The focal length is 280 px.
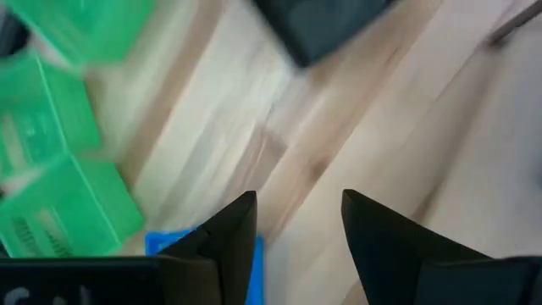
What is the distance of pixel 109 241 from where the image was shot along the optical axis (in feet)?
1.14

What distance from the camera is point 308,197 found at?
280 millimetres

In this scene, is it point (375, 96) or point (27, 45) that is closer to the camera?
point (375, 96)

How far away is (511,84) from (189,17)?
30.9 cm

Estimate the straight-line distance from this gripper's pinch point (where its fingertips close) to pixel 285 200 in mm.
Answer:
178

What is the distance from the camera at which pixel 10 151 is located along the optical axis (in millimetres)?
357

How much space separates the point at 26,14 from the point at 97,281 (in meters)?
0.37

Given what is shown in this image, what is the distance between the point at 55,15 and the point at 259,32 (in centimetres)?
24.5

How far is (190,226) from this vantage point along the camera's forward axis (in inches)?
12.42

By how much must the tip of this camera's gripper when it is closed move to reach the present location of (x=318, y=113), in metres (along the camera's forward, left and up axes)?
(0.160, -0.034, 0.060)

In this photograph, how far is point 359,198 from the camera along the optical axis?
9.5cm

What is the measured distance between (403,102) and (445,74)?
4.1 cm

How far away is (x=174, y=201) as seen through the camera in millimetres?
318

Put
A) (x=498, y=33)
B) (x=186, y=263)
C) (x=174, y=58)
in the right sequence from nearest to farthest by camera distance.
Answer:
(x=186, y=263) < (x=498, y=33) < (x=174, y=58)

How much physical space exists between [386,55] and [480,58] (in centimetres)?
7.5

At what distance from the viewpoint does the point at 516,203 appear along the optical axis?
233 mm

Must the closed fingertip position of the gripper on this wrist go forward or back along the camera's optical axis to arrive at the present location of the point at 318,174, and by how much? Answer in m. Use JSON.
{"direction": "forward", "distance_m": 0.166}

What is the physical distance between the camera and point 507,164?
232mm

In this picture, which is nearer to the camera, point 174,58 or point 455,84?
point 455,84

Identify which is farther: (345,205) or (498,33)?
(498,33)

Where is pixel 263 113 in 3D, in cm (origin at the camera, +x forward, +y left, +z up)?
(28.3, 1.0, 4.4)

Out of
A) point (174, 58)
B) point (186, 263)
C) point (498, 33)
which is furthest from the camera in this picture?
point (174, 58)

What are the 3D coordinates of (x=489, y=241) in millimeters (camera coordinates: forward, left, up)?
(241, -192, -77)

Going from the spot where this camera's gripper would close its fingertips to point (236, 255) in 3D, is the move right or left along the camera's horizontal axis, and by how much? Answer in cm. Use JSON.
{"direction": "left", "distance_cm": 2.0}

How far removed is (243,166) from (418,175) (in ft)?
0.56

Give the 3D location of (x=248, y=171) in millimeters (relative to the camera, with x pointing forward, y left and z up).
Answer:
(292, 26, -17)

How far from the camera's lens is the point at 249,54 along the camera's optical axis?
0.28m
